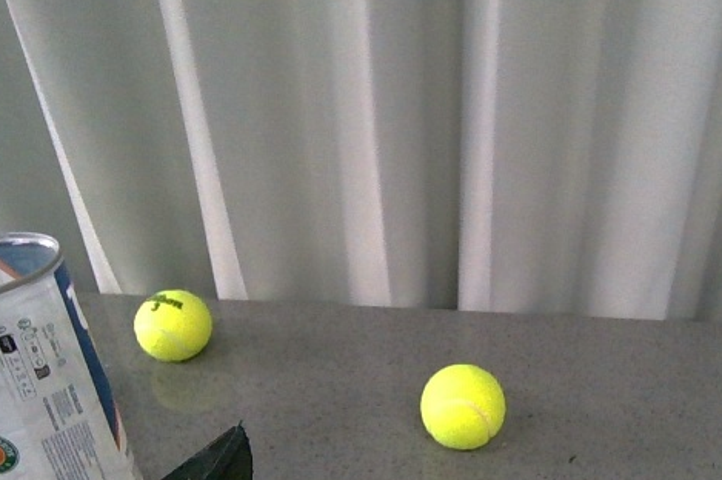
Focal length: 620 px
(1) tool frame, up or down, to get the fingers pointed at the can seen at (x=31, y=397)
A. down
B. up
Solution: A.
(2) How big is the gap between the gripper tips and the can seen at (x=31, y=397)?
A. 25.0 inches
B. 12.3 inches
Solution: B.
